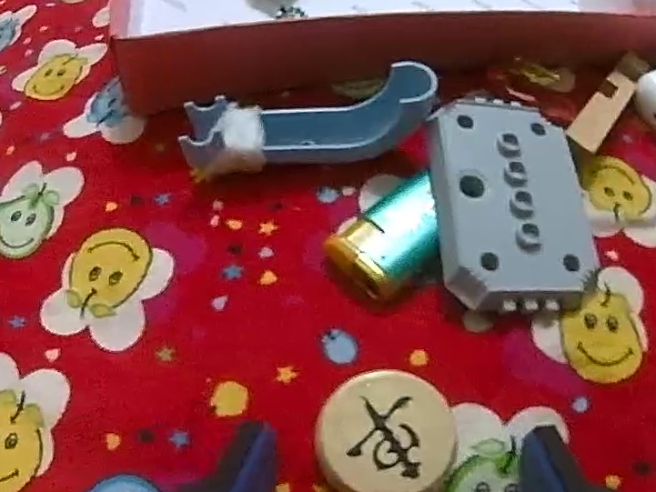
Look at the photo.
A person stands across from the camera looking straight at it. To that person, is the grey studded block seen at x=513, y=208 on the right or left side of the teal-gold battery seen at x=390, y=245? Answer: Left
Suppose a drawer is sized exactly for the grey studded block seen at x=513, y=208. Could the teal-gold battery seen at x=390, y=245 go in it? Answer: Yes
If the arm on the image's right takes whichever of the two is further right, which does it take, the teal-gold battery seen at x=390, y=245 or the grey studded block seen at x=513, y=208? Answer: The grey studded block
